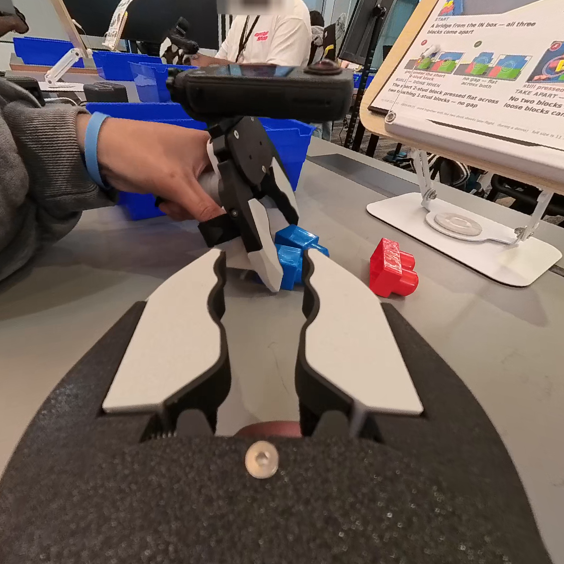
What's the depth of point (x=132, y=359) in this frame?
=> Around 7.1 cm
how far point (x=311, y=255) from point (x=132, y=359)
=> Around 7.9 cm
I want to know how far point (x=481, y=124) is from the camera.
=> Around 28.4 cm
